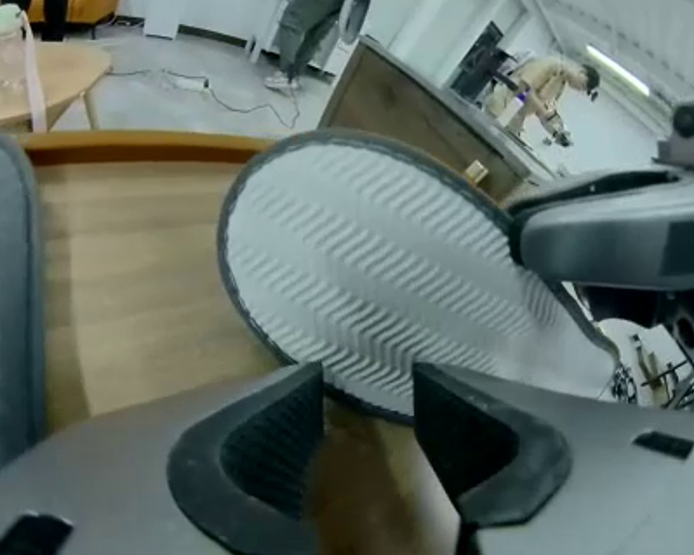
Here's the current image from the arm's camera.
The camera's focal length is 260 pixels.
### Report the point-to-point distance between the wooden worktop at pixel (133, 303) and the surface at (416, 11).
around 3978 millimetres

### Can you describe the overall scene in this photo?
A two-jawed gripper is held over a wooden surface, facing a pale oval item with a wavy ribbed texture and a dark edge, which another gripper at the right appears to be holding. Behind it is a bright indoor room with a grey floor, some furniture and people in the background.

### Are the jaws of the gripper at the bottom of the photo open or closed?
The jaws are open, with a gap between them.

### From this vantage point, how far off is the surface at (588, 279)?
around 75 millimetres

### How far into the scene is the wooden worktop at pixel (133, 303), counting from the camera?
around 98 millimetres

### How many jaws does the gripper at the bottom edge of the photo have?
Two jaws.

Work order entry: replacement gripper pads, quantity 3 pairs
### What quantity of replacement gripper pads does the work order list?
3 pairs

